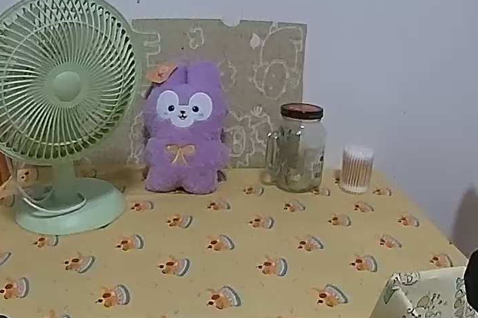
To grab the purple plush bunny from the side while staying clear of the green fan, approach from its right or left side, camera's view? right
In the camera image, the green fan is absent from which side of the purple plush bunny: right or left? right
